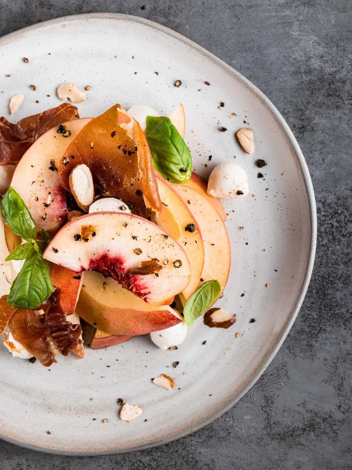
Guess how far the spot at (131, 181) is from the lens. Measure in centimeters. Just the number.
28.8
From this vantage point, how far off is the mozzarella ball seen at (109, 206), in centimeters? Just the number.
28.3
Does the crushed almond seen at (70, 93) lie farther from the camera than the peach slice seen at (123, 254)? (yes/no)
yes
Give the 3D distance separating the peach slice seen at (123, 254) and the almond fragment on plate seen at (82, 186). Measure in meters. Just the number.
0.040
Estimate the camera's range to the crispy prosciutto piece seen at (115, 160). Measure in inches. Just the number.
11.3
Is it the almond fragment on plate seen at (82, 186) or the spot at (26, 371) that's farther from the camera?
spot at (26, 371)
